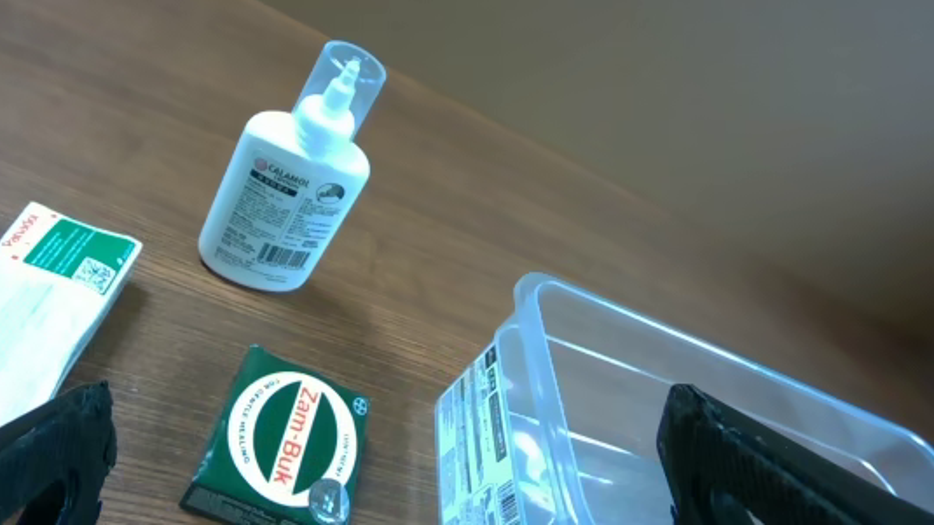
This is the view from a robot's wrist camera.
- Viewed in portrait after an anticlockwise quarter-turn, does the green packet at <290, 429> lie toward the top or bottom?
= bottom
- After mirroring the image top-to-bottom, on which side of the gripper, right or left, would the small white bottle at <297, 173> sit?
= left
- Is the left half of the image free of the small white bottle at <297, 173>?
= no
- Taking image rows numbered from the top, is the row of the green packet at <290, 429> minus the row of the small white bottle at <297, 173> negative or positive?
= positive
